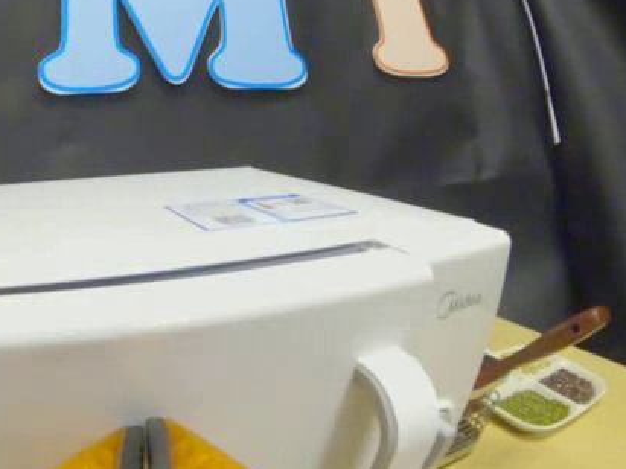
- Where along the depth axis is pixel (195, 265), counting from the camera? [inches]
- 7 inches
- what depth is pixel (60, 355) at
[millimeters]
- 118 millimeters
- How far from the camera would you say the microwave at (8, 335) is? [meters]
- 0.11 meters
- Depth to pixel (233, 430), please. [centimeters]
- 16 centimeters
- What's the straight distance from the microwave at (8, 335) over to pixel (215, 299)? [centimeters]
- 6 centimeters
